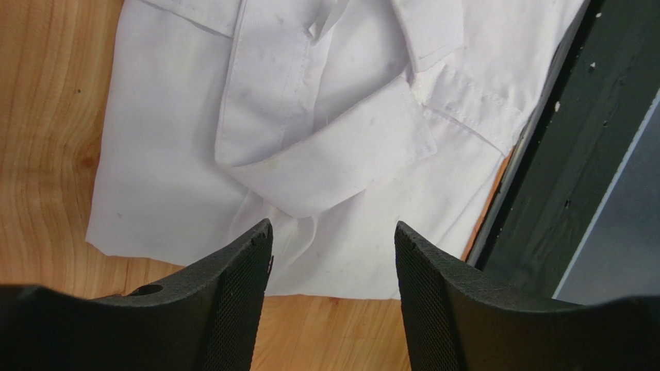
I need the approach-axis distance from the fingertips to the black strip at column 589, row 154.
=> 139 mm
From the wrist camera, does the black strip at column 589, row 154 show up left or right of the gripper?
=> right
